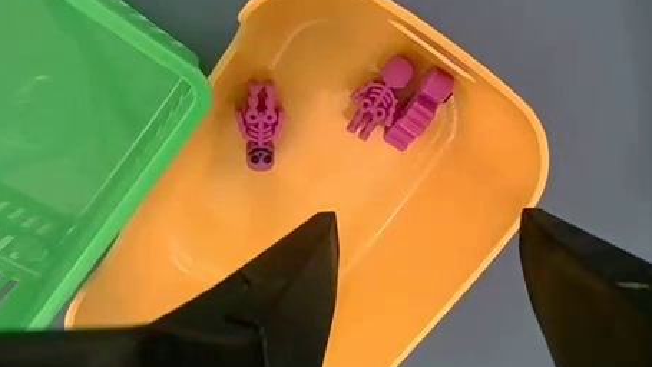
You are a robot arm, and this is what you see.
Prompt: Relative to the orange tray located at <429, 202>, is the camera's pointing error a leftward one?
Response: yes

Prompt: After exchanging the two side halves of this picture, would the right half contain the part of the green tray located at <68, 91>?
Response: yes

